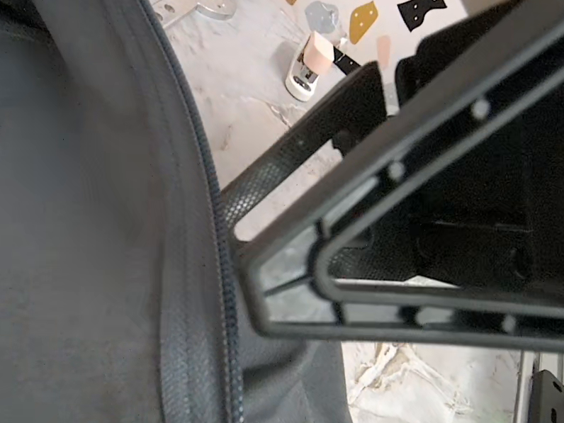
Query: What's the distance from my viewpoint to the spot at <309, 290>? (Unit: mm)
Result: 86
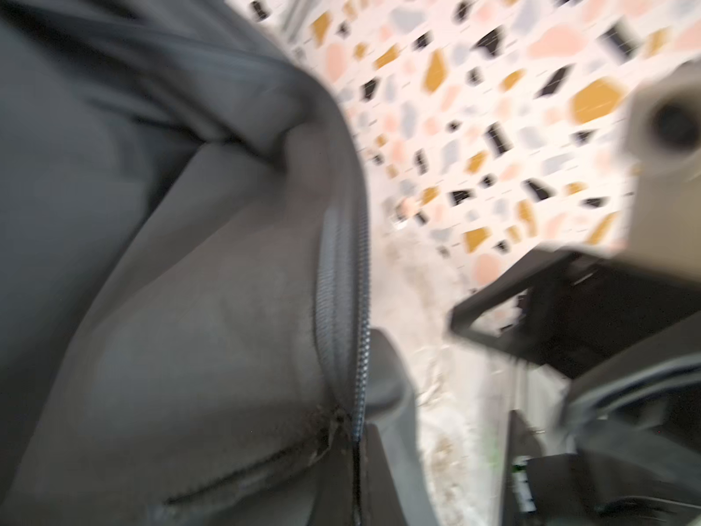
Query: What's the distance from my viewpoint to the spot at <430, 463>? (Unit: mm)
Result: 273
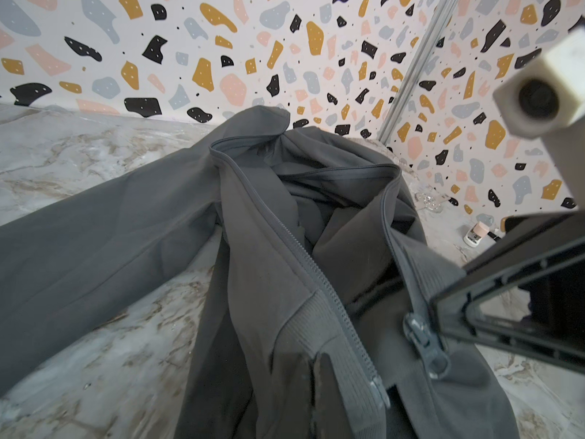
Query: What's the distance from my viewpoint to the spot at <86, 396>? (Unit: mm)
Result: 181
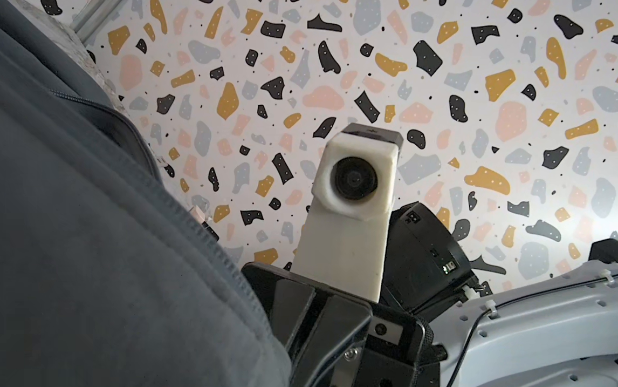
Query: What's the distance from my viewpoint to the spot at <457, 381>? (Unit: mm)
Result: 293
